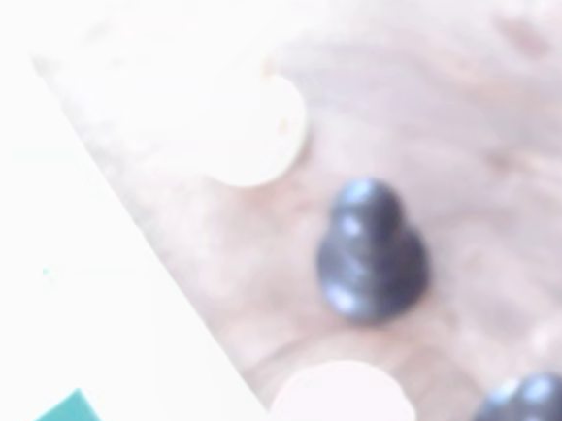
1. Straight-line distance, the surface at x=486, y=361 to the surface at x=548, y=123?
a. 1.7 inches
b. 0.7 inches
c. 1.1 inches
a
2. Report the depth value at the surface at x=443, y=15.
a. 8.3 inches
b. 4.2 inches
a
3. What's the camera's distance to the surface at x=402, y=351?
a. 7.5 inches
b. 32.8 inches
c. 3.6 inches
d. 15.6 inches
a
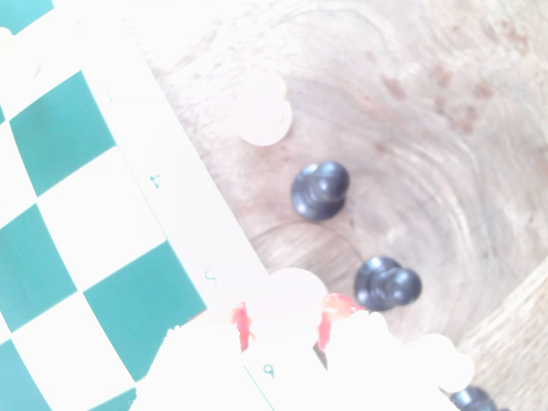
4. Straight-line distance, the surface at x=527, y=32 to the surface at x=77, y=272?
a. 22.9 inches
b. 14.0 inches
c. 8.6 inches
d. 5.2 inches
c
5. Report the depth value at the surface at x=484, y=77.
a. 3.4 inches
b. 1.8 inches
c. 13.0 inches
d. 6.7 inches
d
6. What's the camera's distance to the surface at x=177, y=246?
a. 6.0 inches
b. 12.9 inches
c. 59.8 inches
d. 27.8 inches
a
